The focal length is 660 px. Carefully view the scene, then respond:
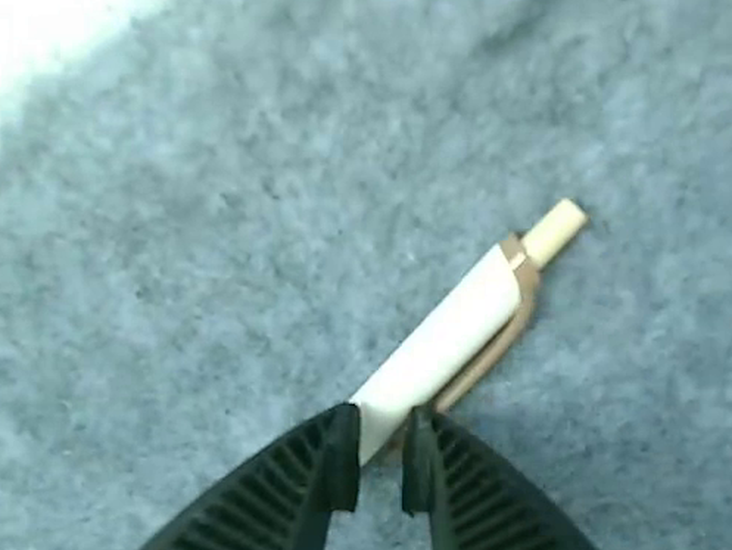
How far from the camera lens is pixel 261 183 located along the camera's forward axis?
0.114m

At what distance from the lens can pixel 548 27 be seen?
10.2 centimetres

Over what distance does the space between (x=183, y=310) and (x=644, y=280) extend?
0.274ft

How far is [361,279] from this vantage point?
4.70 inches

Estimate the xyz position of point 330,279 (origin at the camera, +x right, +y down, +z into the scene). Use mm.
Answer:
(-6, 1, 120)

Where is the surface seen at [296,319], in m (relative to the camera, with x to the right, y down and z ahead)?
(-0.013, 0.008, 0.123)

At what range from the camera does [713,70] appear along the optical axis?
10.2 cm

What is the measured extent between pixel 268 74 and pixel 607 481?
0.332 ft

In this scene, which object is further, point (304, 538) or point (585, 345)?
point (585, 345)

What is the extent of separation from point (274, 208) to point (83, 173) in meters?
0.032

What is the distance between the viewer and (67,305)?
0.126 meters

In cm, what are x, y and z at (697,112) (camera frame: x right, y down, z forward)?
(5.3, -2.6, 10.4)

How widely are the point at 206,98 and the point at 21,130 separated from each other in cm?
3.2

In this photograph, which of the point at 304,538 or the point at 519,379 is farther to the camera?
the point at 519,379

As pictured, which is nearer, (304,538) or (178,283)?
(304,538)

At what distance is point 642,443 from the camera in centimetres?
12.8

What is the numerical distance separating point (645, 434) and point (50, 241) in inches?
4.60

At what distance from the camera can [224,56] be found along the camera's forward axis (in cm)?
10.7

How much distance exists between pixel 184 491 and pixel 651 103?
0.116m

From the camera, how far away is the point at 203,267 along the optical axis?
0.397 ft

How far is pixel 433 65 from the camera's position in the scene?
0.105 m
